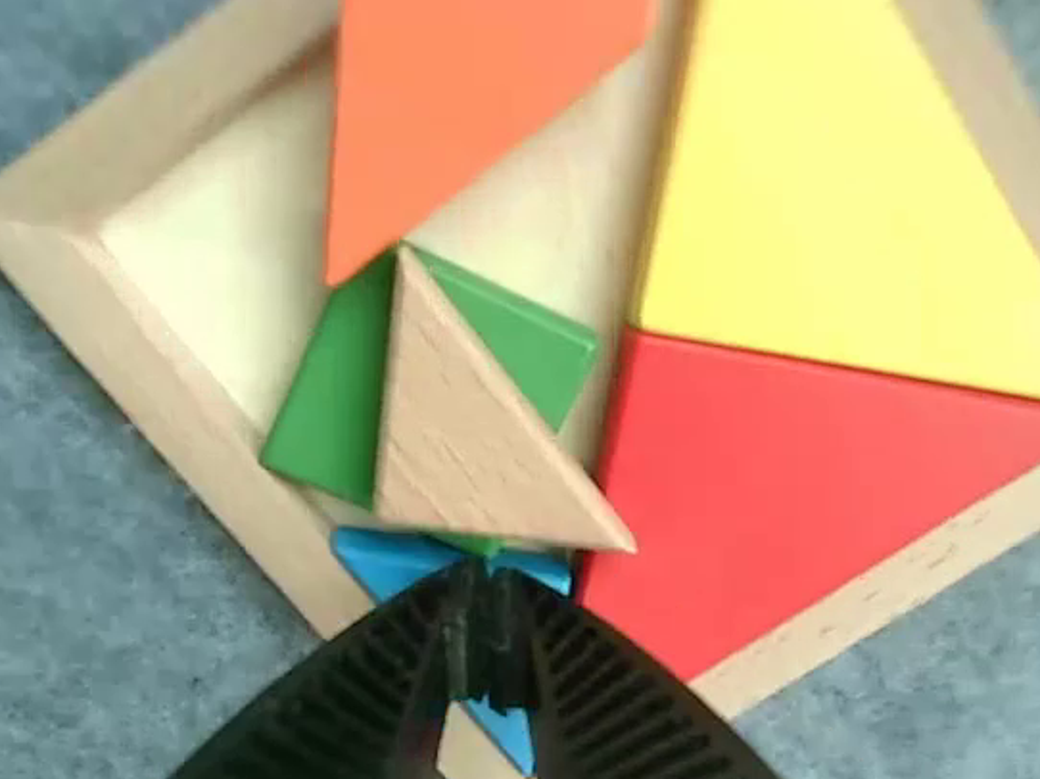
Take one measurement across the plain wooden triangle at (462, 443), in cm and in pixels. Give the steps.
True size ≈ 2.4 cm
Endpoints: (375, 512), (525, 395)
Size in the image = √((525 - 375)² + (512 - 395)²) = 190 px
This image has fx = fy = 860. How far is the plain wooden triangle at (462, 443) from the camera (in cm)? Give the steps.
Distance from the camera = focal length · true size / size in the image = 860 · 2.4 / 190 = 10.9 cm
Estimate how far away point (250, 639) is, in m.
0.133
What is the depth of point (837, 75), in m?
0.108
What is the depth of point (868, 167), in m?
0.110
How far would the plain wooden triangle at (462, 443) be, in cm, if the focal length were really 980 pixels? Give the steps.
Distance from the camera = focal length · true size / size in the image = 980 · 2.4 / 190 = 12.4 cm
